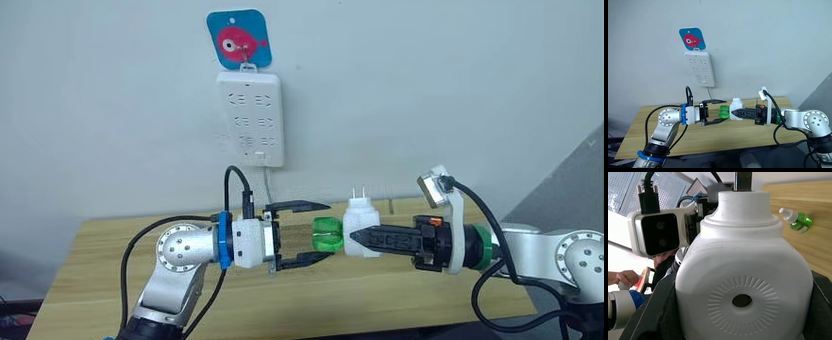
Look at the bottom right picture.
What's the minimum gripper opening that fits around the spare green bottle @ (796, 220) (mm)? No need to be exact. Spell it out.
thirty-five millimetres
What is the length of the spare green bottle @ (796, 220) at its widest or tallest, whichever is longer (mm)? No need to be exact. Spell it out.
seventy-nine millimetres
